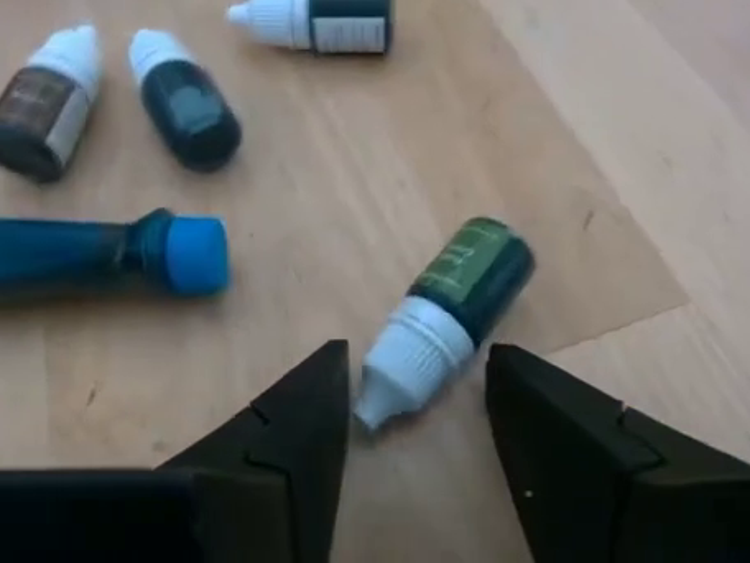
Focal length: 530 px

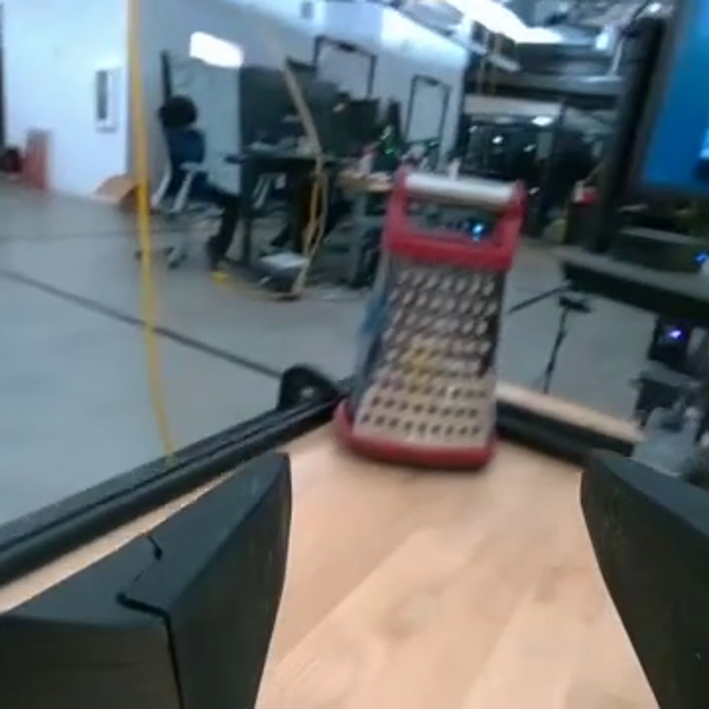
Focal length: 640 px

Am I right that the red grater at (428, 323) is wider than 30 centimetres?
Nope
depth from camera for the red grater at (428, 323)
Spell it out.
Fifty-five centimetres
